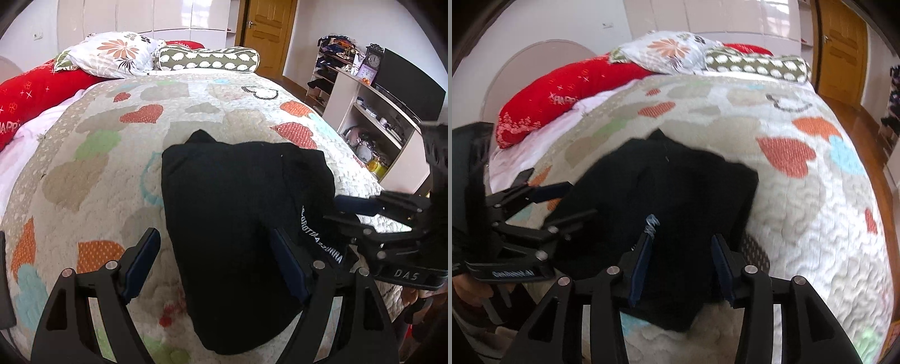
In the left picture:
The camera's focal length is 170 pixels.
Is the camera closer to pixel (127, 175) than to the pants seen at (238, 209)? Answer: No.
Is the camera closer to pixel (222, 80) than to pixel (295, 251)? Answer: No.
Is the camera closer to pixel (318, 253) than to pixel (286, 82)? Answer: Yes.
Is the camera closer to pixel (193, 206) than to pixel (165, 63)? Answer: Yes.
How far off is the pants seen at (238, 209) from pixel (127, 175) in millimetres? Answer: 146 millimeters.
